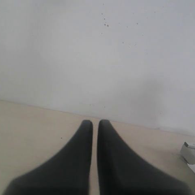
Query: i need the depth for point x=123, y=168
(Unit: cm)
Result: Around 6.7 cm.
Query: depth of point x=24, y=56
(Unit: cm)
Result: 61.9 cm, roughly.
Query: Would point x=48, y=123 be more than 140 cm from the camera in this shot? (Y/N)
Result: N
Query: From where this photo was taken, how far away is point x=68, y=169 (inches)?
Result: Estimated at 2.5 in.
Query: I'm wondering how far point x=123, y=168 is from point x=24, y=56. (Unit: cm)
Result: They're about 62.2 cm apart.
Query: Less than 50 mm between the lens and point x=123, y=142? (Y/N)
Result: N
